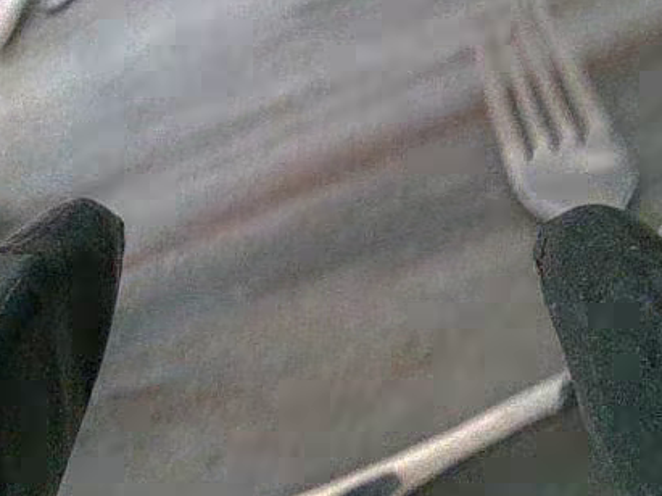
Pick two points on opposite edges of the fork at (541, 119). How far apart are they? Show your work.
Actual size ≈ 2.5 cm
Opposite edges: (497, 143), (596, 91)
Apparent size = sqrt((596 - 497)^2 + (143 - 91)^2) = 112 px
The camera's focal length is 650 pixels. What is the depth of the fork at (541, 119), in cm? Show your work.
Depth = focal length * actual size / apparent size = 650 * 2.5 / 112 = 14.5 cm
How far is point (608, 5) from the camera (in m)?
0.160
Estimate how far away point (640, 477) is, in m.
0.072
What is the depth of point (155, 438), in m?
0.139
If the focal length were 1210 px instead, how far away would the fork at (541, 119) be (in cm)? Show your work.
Depth = focal length * actual size / apparent size = 1210 * 2.5 / 112 = 27.0 cm
